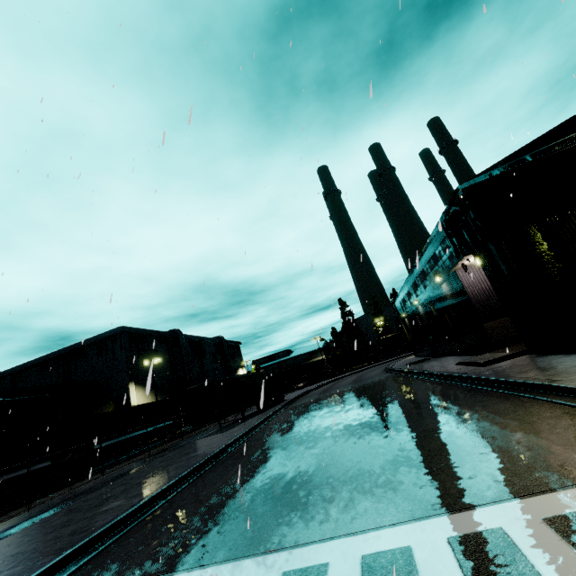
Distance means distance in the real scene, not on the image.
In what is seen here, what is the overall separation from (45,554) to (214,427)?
24256 millimetres

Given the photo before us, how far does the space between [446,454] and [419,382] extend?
12.1 metres

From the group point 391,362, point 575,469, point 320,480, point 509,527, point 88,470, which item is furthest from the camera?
point 391,362

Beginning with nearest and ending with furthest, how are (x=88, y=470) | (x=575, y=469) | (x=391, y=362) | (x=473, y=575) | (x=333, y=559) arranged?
(x=473, y=575), (x=333, y=559), (x=575, y=469), (x=88, y=470), (x=391, y=362)

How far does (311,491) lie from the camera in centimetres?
598

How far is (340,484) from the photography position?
589 cm

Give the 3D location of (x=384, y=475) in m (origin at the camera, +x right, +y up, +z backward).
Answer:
(1.90, -3.69, -5.66)

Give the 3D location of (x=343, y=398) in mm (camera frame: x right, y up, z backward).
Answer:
(3961, -7890, -20609)

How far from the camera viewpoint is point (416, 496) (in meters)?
4.55

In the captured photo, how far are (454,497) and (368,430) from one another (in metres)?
5.51

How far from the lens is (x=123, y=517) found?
7.48 meters

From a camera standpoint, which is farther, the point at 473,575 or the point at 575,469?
the point at 575,469

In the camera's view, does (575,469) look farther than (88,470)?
No

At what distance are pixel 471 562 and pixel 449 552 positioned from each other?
274mm

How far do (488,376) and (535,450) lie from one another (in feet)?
21.6

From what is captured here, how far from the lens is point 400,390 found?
15930 millimetres

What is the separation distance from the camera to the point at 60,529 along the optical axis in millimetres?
8117

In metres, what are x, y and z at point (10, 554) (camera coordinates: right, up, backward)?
(-6.98, -6.71, -7.24)

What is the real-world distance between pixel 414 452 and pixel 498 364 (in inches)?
347

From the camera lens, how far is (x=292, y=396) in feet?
124

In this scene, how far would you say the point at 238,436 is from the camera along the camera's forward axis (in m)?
15.6

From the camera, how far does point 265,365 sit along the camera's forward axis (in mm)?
78375

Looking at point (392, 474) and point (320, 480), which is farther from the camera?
point (320, 480)
